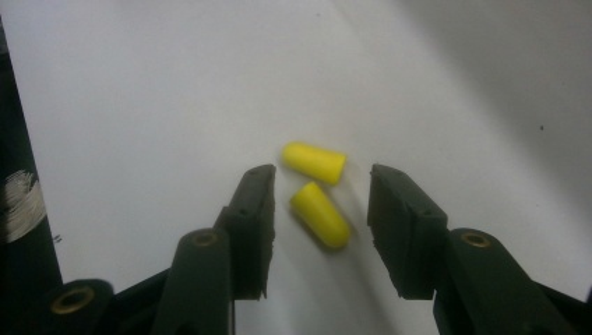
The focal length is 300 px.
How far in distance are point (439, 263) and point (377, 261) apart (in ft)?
0.15

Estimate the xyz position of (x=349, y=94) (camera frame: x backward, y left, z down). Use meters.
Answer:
(-0.135, -0.024, -0.033)

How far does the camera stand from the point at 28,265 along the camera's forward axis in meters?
0.12

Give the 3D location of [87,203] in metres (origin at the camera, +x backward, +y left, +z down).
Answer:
(-0.122, 0.084, 0.014)

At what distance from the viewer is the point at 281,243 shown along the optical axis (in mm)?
115

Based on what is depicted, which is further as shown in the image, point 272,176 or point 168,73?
point 168,73

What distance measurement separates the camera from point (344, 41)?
14.4cm

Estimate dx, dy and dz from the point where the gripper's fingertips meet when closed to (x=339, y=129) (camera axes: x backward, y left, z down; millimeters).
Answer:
(-17, -10, -25)

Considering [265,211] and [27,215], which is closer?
[265,211]

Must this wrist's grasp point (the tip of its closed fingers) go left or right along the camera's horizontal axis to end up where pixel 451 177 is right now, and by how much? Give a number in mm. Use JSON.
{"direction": "right", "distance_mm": 54}

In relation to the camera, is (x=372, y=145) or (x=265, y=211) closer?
(x=265, y=211)

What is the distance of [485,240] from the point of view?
67 millimetres

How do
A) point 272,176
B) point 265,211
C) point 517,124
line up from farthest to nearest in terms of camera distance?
1. point 517,124
2. point 272,176
3. point 265,211

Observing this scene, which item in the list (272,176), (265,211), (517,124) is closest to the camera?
(265,211)

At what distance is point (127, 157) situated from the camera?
12.7cm

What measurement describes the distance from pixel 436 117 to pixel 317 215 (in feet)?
0.23

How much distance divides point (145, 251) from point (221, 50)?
95mm

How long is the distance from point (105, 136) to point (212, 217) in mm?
61

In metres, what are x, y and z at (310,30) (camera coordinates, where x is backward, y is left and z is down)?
(-0.146, -0.008, -0.067)

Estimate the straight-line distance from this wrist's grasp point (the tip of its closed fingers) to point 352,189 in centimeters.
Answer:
1.7

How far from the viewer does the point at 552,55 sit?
139mm

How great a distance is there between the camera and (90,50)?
0.476ft

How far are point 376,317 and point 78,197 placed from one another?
0.12 meters

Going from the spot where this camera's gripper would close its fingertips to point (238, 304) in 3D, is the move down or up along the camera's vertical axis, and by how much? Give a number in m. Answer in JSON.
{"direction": "down", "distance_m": 0.041}

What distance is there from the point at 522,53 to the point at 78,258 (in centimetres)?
20.9

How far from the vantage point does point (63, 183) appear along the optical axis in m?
0.12

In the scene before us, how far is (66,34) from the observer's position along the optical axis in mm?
149
